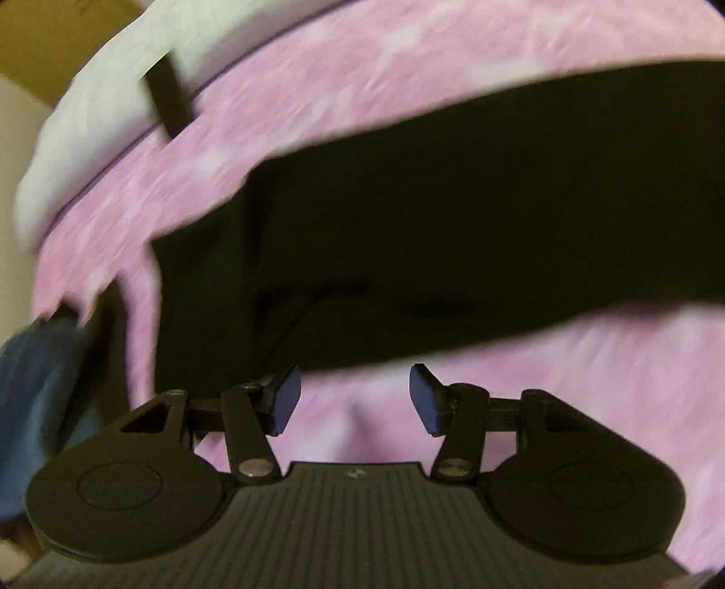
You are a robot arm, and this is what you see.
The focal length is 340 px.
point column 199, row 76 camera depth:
16 inches.
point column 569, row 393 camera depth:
7 inches.
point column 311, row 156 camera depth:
11 inches.
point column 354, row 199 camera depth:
10 inches.
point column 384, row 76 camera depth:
12 inches.
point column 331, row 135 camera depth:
12 inches.
